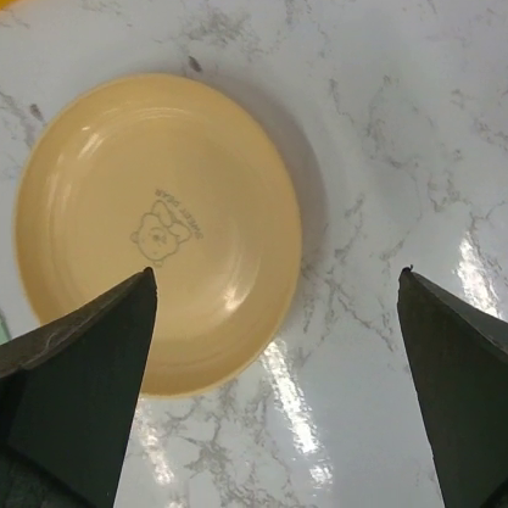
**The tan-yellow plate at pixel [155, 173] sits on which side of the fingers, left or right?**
Left.

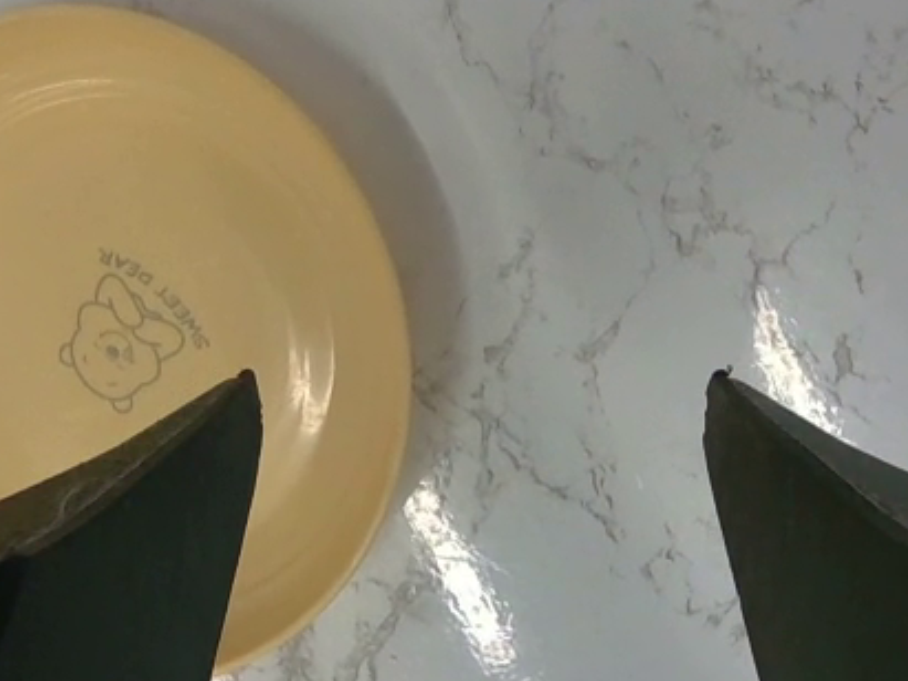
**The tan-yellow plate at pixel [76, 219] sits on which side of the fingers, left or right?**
Left.

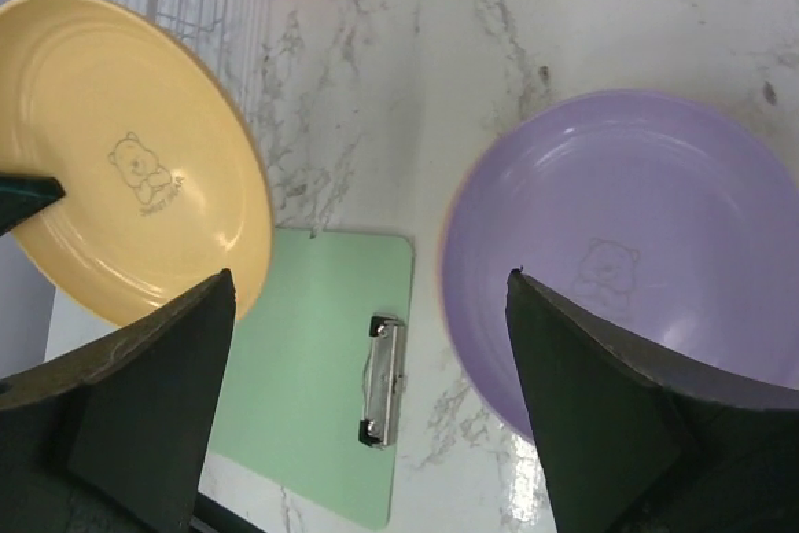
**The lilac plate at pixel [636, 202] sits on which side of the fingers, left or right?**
Right.

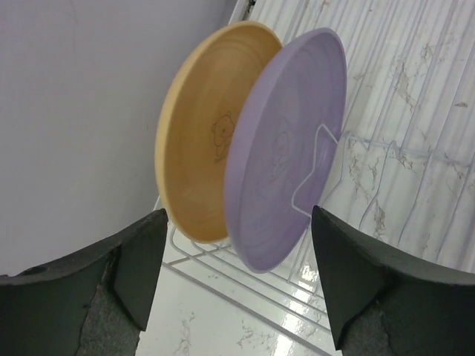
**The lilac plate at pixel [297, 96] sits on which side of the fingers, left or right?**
Right.

